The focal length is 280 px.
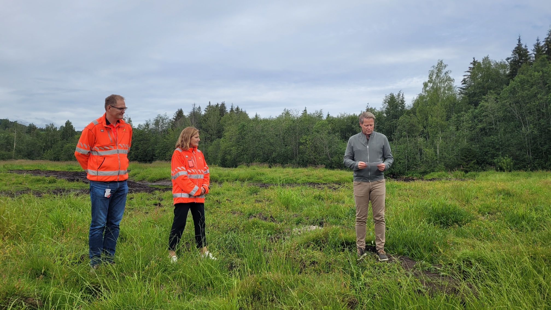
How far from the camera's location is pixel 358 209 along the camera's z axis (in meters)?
4.46

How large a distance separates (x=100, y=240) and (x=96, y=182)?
78cm

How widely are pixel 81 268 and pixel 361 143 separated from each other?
428cm

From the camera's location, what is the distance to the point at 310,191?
11.2 m

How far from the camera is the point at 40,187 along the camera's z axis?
13.6 metres

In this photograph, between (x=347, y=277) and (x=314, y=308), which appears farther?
(x=347, y=277)

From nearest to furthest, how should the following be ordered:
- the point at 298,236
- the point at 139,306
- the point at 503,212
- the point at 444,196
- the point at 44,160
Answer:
the point at 139,306 → the point at 298,236 → the point at 503,212 → the point at 444,196 → the point at 44,160

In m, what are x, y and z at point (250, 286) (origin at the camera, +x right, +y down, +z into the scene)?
(-0.28, 1.47, 3.11)

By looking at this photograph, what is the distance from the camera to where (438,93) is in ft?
144

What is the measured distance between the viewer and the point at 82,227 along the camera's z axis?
507 centimetres

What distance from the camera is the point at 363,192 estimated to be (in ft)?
14.5

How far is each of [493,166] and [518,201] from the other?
27760 mm

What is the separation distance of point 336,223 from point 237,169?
2314cm

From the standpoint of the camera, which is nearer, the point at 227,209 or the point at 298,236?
the point at 298,236

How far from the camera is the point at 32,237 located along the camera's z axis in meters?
4.67

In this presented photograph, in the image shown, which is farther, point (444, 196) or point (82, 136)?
point (444, 196)

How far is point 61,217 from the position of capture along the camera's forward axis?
5.13 metres

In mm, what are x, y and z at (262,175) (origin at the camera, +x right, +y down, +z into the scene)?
(-1002, 1627, 21828)

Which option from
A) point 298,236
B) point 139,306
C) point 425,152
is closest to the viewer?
point 139,306

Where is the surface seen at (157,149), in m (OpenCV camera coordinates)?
(-22.97, -1.04, 54.03)

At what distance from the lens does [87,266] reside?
3.53 metres

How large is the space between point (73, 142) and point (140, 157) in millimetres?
23522

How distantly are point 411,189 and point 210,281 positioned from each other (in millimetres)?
11105
